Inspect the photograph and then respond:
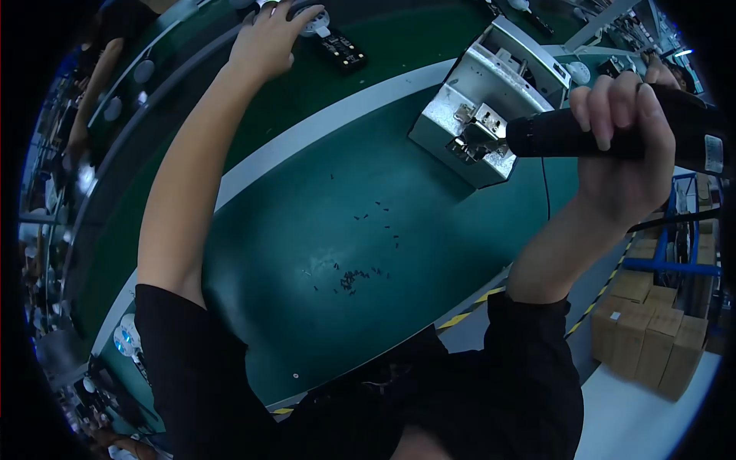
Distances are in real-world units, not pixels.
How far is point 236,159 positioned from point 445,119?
11.03 inches

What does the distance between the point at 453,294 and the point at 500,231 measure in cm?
11.6

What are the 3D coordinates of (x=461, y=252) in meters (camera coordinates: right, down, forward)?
(0.112, 0.022, 0.312)

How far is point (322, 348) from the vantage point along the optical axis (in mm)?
299

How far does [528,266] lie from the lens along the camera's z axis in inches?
9.22

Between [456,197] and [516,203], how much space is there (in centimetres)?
10.0

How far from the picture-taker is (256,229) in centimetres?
28.7

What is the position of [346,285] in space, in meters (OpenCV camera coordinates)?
(-0.044, 0.063, 0.300)

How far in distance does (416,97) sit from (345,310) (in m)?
0.321

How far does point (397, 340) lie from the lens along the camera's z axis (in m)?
0.306

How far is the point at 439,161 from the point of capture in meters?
0.307

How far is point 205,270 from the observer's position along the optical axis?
0.888ft

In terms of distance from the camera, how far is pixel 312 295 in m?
0.296

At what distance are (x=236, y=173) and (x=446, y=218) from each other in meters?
0.297

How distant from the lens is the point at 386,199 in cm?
30.3

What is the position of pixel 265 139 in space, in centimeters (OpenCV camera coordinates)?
(-16.6, -14.0, 29.1)

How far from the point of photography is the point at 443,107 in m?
0.225
